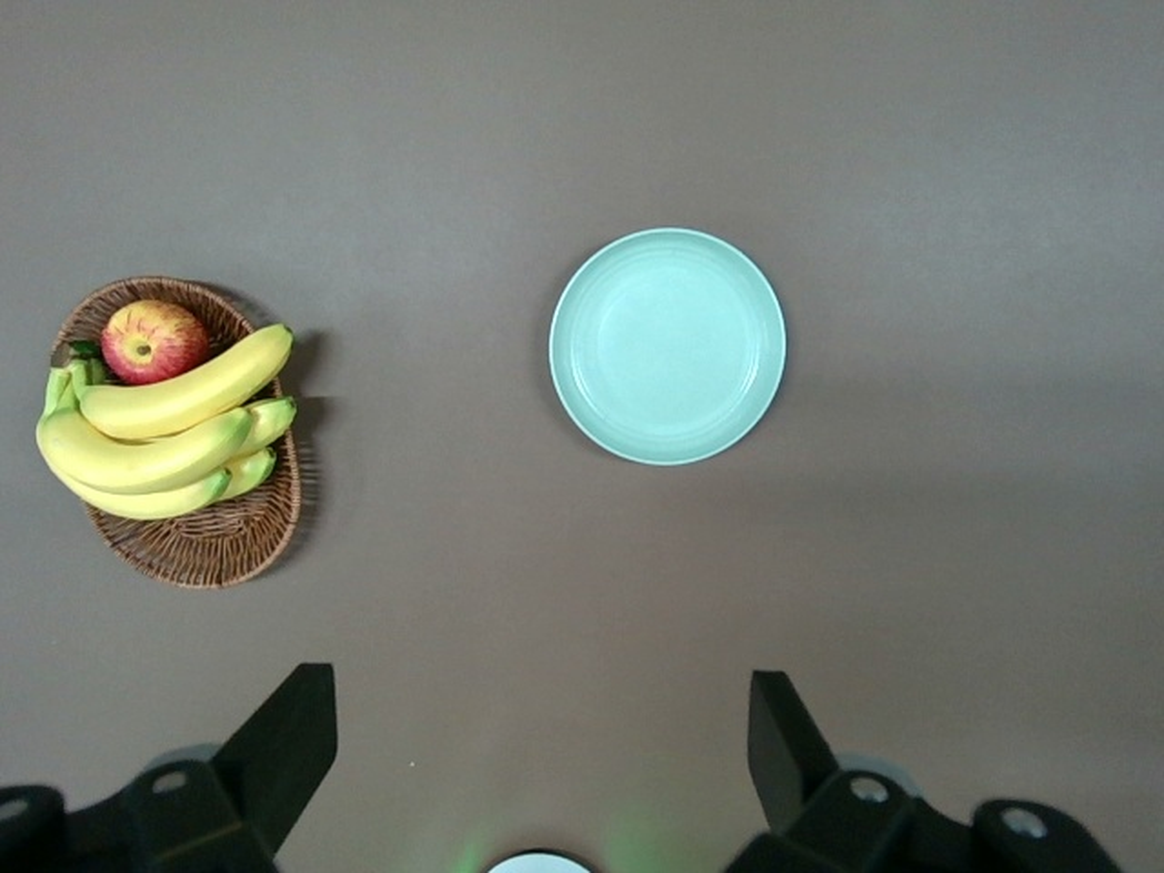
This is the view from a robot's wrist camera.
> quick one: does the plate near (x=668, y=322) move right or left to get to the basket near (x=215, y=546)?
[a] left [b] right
[a]
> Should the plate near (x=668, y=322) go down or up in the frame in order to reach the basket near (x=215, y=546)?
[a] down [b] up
[a]
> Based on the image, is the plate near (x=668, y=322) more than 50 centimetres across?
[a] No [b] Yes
[a]
